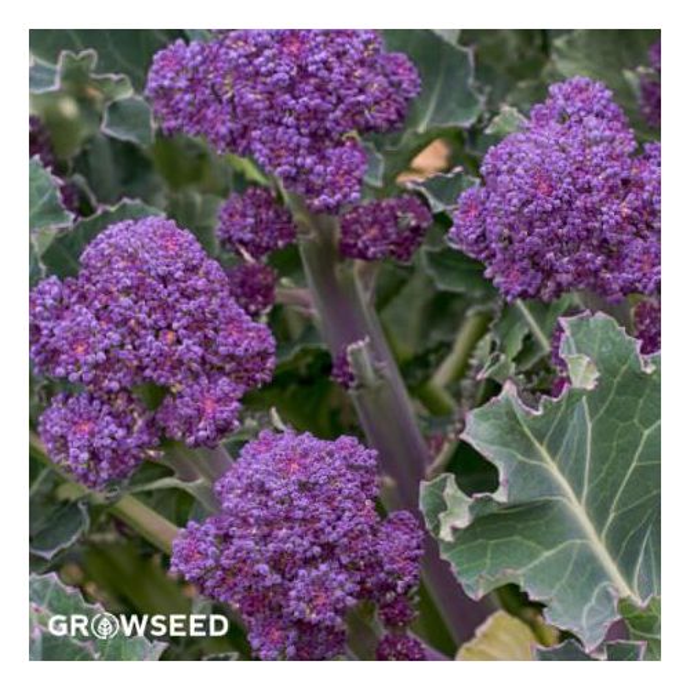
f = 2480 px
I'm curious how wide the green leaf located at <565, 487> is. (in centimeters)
Approximately 6.9 cm.

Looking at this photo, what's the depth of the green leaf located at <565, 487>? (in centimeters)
Approximately 59.9 cm.

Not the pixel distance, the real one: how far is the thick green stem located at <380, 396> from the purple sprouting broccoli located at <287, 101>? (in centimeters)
Approximately 8.2 cm.

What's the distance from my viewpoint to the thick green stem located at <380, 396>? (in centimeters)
Approximately 64.5 cm.

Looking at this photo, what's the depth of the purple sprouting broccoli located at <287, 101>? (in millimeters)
Approximately 618 mm.

